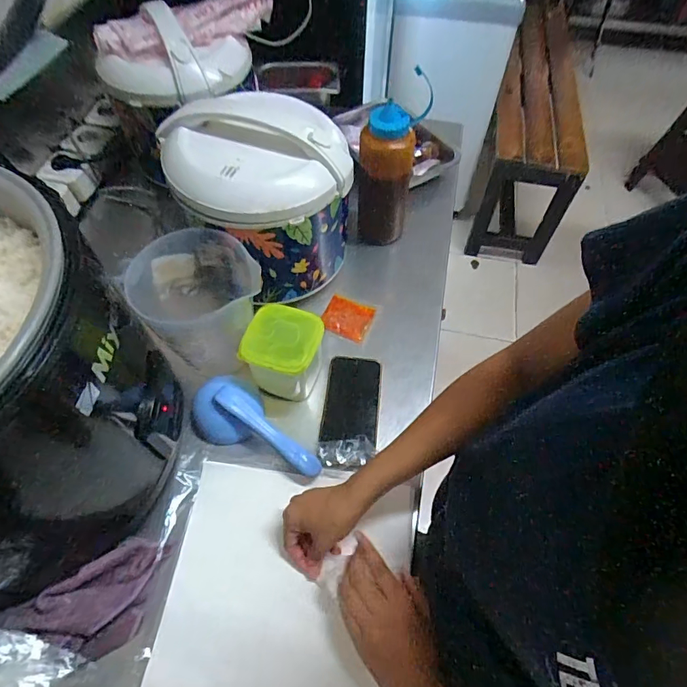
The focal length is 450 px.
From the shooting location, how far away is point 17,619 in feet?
1.497

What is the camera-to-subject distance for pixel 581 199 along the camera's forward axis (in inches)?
65.34

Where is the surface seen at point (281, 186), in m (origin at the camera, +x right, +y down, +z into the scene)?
(-0.077, -0.193, 0.550)

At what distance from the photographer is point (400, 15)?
1332mm

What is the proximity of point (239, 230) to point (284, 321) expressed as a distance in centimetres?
12.7

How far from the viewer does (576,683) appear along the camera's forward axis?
0.201 metres

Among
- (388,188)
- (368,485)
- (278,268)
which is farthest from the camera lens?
(388,188)

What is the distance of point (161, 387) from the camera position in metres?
0.559

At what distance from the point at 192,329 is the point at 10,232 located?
0.209 m

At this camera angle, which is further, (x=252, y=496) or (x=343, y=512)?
(x=252, y=496)

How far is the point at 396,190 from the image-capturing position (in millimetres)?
756

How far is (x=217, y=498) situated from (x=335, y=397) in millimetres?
203

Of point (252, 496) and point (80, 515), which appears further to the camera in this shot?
point (252, 496)

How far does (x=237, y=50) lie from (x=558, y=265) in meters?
1.467

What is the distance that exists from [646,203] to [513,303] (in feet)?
2.143

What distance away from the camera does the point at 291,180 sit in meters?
0.554

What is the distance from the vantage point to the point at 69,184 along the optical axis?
79.2cm

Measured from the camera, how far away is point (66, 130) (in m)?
0.815

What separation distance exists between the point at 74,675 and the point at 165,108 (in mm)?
723

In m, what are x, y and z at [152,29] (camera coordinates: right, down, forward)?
(-0.281, -0.464, 0.659)

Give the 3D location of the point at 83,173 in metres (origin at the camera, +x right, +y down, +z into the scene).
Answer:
(-0.461, -0.302, 0.793)

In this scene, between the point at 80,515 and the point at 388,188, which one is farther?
the point at 388,188

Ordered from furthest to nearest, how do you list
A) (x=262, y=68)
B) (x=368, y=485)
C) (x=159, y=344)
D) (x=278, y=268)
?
1. (x=262, y=68)
2. (x=278, y=268)
3. (x=159, y=344)
4. (x=368, y=485)
